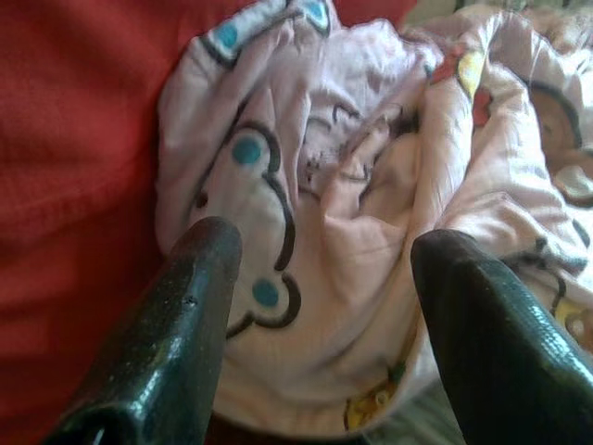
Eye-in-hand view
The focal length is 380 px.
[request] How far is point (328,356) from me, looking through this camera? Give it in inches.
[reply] 12.5
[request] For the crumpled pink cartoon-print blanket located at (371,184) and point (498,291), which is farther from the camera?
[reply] crumpled pink cartoon-print blanket located at (371,184)
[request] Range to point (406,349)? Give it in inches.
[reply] 11.7
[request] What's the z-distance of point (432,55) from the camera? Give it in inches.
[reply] 19.1
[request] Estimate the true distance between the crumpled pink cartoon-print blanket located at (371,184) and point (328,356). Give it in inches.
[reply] 6.2
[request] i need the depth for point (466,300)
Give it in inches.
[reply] 2.9
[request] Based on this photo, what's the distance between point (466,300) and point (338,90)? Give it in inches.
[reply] 13.5
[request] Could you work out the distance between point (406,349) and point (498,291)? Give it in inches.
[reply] 10.0
